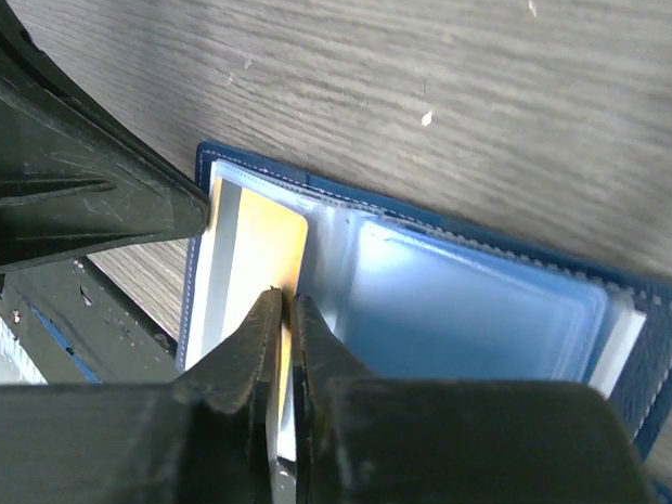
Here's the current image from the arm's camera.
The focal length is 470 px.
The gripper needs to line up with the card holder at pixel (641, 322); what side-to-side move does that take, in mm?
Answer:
Right by 76 mm
